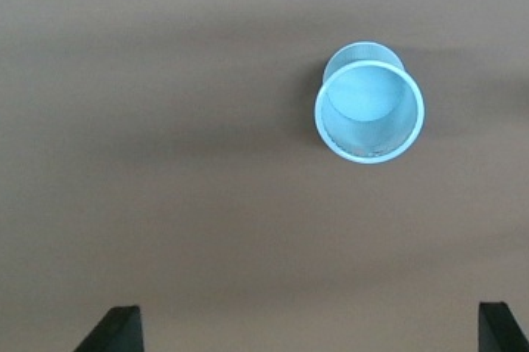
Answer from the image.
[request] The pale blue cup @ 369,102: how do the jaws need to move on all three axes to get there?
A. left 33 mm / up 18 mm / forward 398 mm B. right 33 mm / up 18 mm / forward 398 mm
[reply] B
